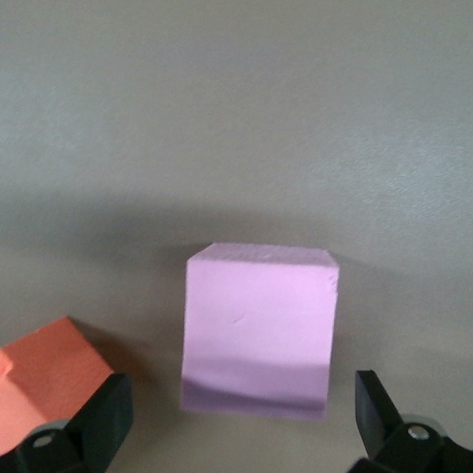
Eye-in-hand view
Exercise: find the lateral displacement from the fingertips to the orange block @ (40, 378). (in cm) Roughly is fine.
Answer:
I'd say 9 centimeters left.
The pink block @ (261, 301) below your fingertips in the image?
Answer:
No.
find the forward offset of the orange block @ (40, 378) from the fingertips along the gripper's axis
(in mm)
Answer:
Looks like 11 millimeters.
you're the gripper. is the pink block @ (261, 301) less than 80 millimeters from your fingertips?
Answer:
Yes
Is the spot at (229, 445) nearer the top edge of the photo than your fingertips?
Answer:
No.
